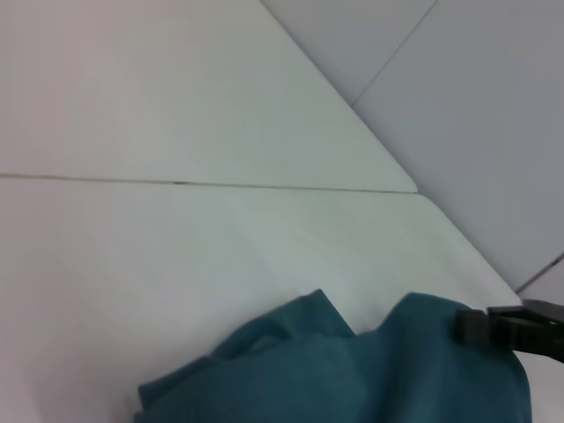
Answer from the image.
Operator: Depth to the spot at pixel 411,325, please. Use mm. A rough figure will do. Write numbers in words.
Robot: three hundred eighty-five millimetres
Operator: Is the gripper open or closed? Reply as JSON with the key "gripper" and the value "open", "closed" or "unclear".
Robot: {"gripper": "unclear"}
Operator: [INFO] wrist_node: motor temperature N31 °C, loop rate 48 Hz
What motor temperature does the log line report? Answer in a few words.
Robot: N31 °C
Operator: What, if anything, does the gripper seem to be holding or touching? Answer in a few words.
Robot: Apparently touching teal fabric
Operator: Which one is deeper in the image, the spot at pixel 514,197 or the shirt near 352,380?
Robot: the spot at pixel 514,197
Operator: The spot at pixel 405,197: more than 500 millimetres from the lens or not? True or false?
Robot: true
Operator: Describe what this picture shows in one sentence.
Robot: A piece of teal fabric rises at the bottom of the view in front of white and grey surfaces with thin seams, with a dark, blurry part at the right edge.
